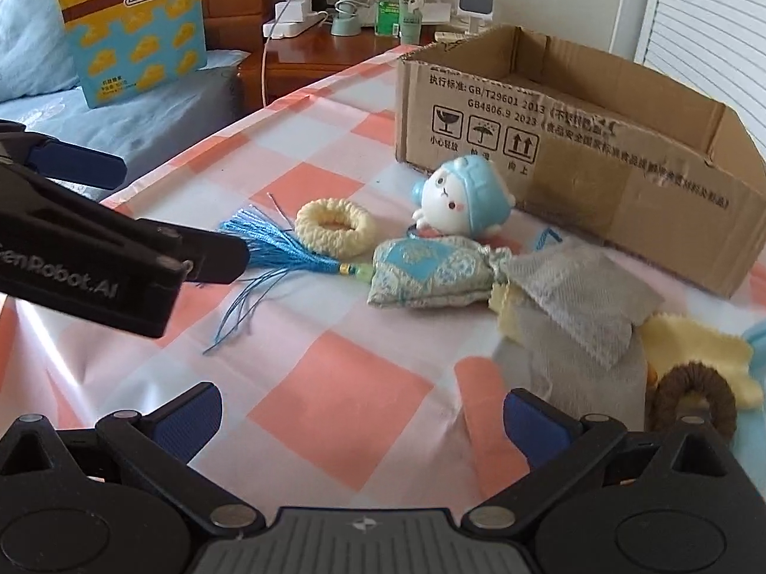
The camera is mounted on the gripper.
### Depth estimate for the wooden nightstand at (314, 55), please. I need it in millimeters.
665mm

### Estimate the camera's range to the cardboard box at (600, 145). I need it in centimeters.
20.9cm

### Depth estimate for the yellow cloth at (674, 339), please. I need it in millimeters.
171mm

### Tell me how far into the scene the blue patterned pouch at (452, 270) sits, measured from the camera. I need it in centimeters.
20.1cm

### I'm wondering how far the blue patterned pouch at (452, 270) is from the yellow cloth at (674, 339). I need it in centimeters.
11.6cm

